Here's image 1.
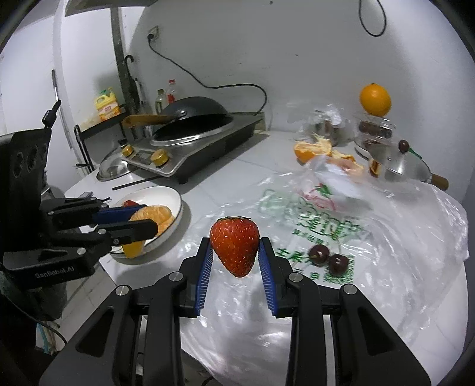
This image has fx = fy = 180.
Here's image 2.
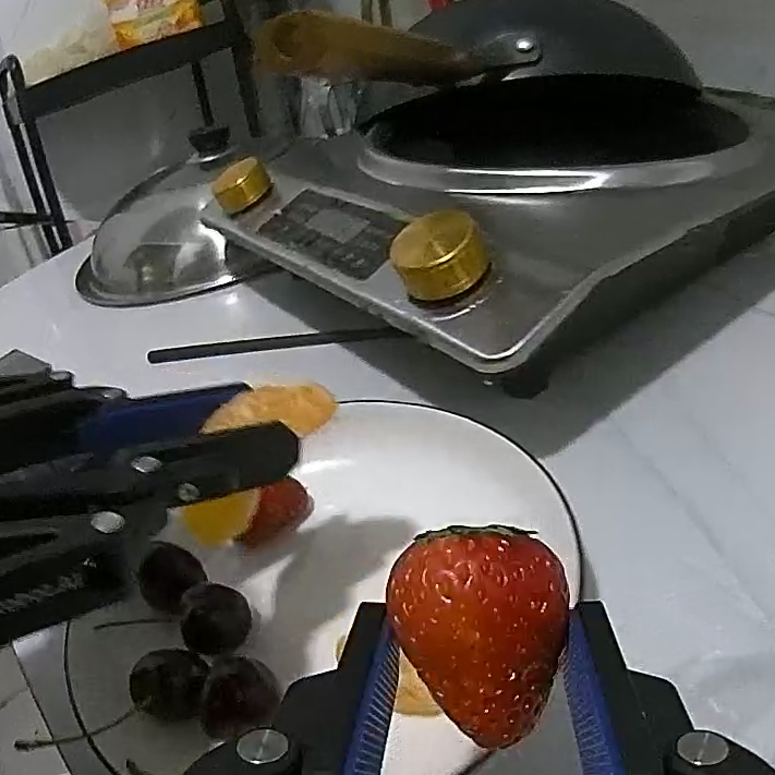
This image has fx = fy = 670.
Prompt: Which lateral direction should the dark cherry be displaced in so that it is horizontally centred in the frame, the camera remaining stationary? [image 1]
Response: Left.

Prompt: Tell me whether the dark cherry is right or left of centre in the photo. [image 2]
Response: Left.

